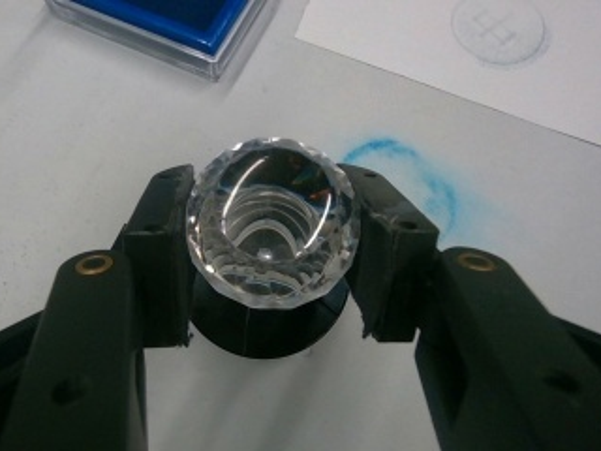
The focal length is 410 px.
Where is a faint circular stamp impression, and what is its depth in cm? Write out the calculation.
Position in the image: (500, 32)
Edge pixels: (455, 33), (547, 33)
Span in the image = 547 - 455 = 92 px
Physical span ~ 4.0 cm
Depth = focal length * physical span / span in the image = 410 * 4.0 / 92 = 17.8 cm
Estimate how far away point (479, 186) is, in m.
0.158
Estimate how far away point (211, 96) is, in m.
0.173
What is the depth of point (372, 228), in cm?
8.6
